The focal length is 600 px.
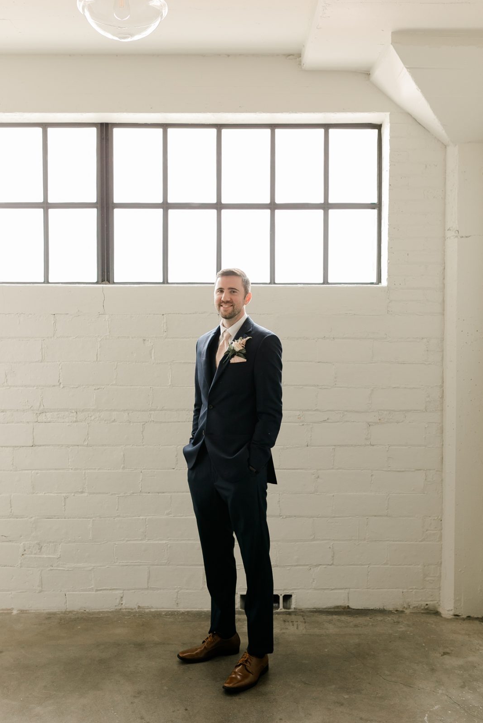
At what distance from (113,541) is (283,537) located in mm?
944

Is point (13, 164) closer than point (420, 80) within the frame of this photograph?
No

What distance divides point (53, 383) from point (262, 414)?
1.40 meters

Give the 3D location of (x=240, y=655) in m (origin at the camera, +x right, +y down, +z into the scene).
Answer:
(-0.01, 1.38, 2.79)

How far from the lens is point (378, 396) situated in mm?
3285

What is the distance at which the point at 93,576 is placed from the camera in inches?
130

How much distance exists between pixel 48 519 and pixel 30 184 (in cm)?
191

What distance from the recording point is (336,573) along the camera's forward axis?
3301 mm

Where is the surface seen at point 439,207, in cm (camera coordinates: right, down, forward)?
(108, -84, 325)

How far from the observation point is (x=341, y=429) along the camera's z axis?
329 cm

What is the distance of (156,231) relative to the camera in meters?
3.43

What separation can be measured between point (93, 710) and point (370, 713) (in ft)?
3.60

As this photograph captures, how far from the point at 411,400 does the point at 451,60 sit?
5.58ft

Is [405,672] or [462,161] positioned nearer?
[405,672]

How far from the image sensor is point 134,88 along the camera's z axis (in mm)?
3258

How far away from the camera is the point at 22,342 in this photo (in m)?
3.30

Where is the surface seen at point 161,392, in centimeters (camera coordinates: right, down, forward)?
(-44, 17, 329)

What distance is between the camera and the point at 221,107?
10.7 feet

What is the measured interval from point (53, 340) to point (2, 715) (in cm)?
179

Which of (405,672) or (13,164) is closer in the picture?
(405,672)

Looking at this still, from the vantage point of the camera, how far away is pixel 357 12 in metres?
2.67
